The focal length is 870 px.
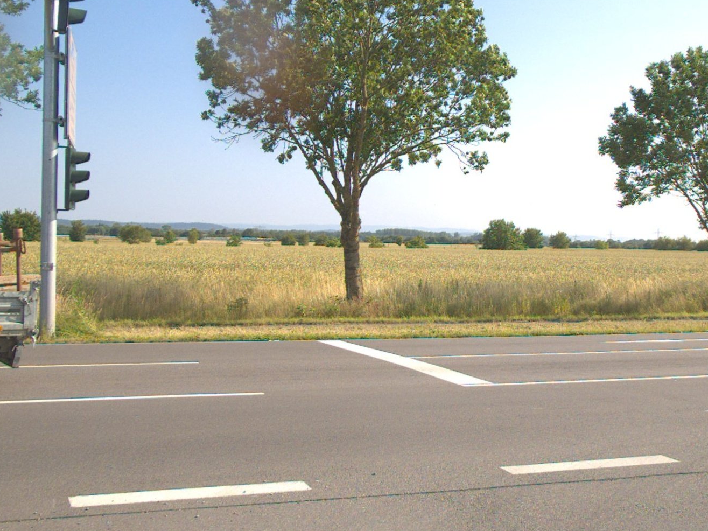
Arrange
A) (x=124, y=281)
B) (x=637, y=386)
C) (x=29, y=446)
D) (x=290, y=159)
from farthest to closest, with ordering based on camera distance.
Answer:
(x=290, y=159) → (x=124, y=281) → (x=637, y=386) → (x=29, y=446)

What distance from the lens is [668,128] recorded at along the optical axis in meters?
32.4

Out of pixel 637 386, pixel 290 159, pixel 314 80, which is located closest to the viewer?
pixel 637 386

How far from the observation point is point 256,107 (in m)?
30.8

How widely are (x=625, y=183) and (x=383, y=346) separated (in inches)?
782

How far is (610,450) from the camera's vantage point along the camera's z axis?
717cm

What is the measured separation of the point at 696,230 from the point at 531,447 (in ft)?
92.4

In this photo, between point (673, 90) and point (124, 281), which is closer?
point (124, 281)

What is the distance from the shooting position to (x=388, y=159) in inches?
1109

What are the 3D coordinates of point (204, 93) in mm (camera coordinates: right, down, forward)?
(-4760, -5223, 28064)

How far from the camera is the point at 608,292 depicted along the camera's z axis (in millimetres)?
31649

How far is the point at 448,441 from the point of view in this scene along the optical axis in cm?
742

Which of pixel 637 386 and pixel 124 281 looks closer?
pixel 637 386

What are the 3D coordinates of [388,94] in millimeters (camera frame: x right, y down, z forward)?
(1086, -5158, 27480)

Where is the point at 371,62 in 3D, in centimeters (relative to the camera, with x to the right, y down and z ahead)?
(56, -623, 2792)

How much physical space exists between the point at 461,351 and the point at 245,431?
7.71m

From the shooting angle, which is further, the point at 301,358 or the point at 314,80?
the point at 314,80

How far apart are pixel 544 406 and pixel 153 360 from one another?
21.8 feet

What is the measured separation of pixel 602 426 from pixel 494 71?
71.0 feet

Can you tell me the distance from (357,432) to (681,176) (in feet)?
87.7

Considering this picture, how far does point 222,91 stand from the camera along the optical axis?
86.4 ft

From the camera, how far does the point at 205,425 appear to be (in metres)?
8.03

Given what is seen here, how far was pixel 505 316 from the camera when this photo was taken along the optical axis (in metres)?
27.9
